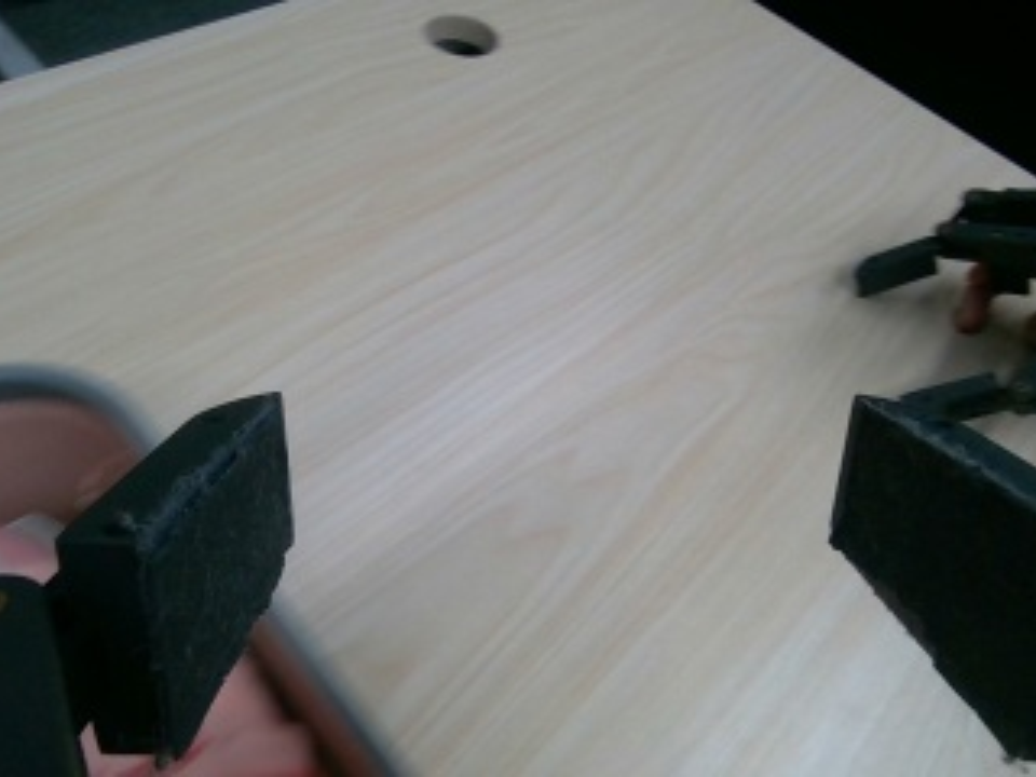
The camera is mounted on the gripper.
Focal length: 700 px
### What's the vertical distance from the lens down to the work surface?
25.3 centimetres

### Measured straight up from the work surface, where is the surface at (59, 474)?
4.7 centimetres

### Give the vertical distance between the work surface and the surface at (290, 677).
3.2 centimetres

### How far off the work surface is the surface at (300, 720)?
2.6 centimetres

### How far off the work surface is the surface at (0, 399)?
8.8 centimetres

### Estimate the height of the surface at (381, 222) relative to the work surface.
0.0 centimetres

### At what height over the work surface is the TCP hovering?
15.9 centimetres

